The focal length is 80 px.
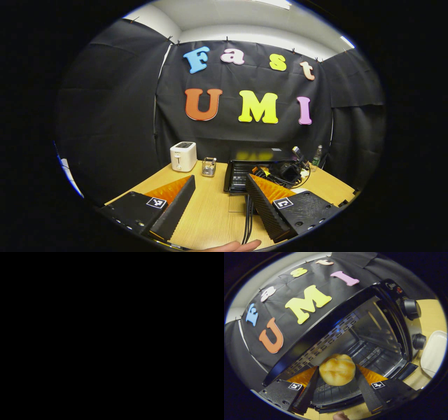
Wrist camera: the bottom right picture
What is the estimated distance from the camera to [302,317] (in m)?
0.52

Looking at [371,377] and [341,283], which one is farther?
[341,283]

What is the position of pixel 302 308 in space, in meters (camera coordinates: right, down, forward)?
(-0.261, -0.250, 0.514)

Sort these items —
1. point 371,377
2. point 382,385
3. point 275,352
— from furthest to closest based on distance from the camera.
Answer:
point 275,352
point 371,377
point 382,385

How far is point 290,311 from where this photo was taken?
50.9 cm

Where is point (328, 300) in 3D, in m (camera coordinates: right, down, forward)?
(-0.056, -0.312, 0.519)

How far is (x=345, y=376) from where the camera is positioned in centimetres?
10.8

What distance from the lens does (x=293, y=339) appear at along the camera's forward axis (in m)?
0.52

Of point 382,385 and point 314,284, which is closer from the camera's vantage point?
point 382,385

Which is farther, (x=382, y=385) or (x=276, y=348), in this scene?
(x=276, y=348)

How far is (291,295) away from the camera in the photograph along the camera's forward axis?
490 mm

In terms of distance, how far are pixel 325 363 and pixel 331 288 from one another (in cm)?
64.0

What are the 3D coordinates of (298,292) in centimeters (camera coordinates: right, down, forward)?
(-33.7, -45.2, 49.6)

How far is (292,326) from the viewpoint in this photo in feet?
1.69

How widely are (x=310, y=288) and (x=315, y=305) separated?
8.59 inches

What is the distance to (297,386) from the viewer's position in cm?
6.2

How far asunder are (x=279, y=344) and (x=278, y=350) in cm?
7.0

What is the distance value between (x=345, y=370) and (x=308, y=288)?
715 mm

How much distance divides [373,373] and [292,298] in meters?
0.74

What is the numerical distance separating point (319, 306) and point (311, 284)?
0.984 feet

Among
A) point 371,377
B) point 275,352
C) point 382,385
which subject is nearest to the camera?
point 382,385

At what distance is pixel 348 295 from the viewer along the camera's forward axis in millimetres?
519

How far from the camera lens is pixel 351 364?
12.7 centimetres
